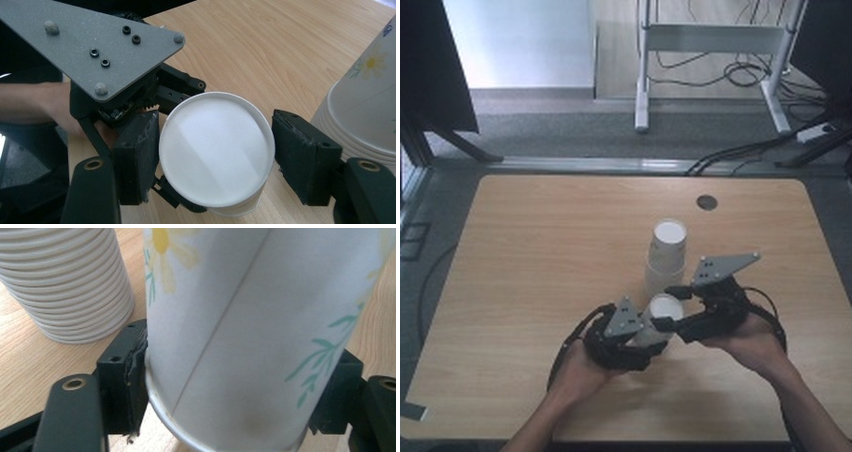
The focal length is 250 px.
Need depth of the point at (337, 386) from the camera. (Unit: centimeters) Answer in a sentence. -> The estimated depth of the point at (337, 386) from the camera is 7.8cm.
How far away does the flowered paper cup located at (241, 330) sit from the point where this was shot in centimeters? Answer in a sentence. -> The flowered paper cup located at (241, 330) sits 5.5cm from the camera.
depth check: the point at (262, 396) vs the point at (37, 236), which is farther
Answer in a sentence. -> Between the point at (37, 236) and the point at (262, 396), the one that lies farther from the camera is the point at (37, 236).
